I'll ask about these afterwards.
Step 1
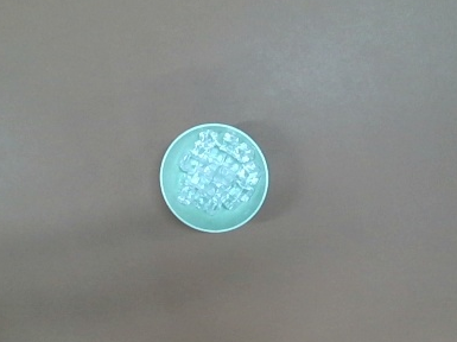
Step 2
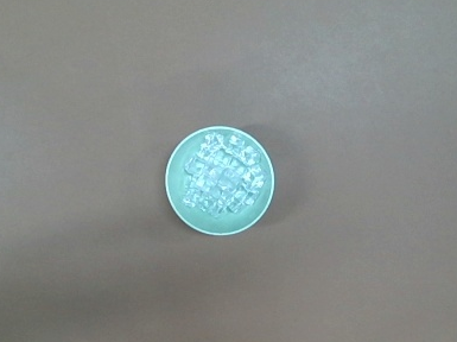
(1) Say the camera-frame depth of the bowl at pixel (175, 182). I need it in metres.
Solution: 0.581 metres.
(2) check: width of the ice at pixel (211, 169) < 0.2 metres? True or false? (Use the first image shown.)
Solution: True.
